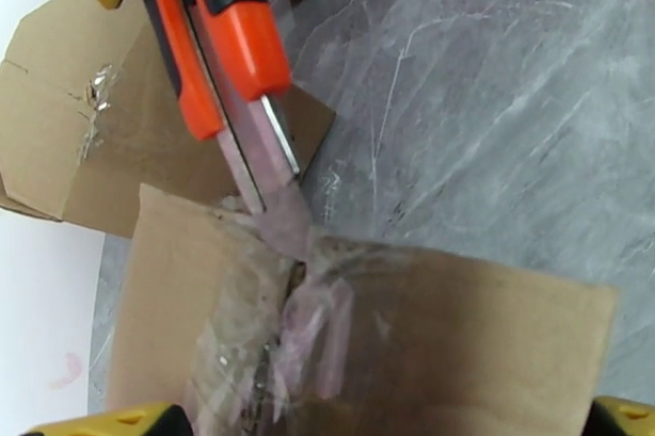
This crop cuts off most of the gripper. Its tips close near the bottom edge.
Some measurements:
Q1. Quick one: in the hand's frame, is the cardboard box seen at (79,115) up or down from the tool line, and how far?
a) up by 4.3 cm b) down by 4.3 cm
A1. a)

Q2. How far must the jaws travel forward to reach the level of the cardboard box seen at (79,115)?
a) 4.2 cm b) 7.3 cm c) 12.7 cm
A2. c)

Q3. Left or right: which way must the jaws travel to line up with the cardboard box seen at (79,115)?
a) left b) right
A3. a)

